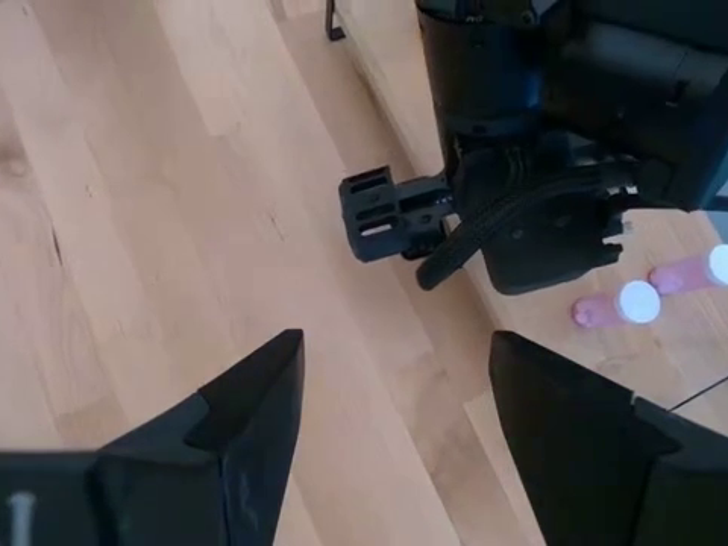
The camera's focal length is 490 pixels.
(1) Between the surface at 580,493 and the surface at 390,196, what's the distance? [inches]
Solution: ~8.4 in
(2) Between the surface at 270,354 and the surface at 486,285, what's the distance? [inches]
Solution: ~11.5 in
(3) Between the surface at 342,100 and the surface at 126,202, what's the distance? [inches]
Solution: ~7.9 in
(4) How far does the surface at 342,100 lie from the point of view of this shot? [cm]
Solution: ~42.9 cm
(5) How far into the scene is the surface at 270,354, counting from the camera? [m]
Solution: ~0.091 m
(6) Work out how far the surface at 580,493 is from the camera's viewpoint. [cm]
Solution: ~7.4 cm
